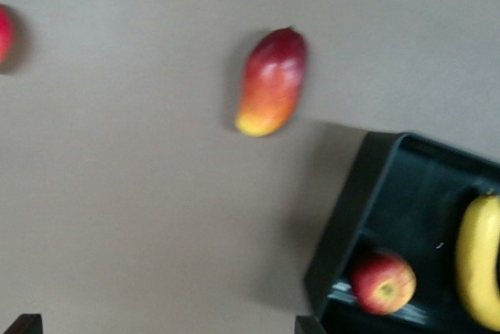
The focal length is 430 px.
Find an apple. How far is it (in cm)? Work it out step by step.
Pixel: (383, 283)
Edges: (359, 305), (404, 260)
Span in pixels = √((404 − 359)² + (305 − 260)²) = 64 px
Physical span ≈ 7.5 cm
Distance = focal length × physical span / span in pixels = 430 × 7.5 / 64 = 50.4 cm
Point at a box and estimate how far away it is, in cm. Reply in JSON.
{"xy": [358, 221], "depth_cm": 45.3}
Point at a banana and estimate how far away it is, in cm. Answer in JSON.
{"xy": [486, 262], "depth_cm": 51.1}
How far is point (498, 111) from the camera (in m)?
0.512
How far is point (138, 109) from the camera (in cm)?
51.7
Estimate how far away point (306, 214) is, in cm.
54.5
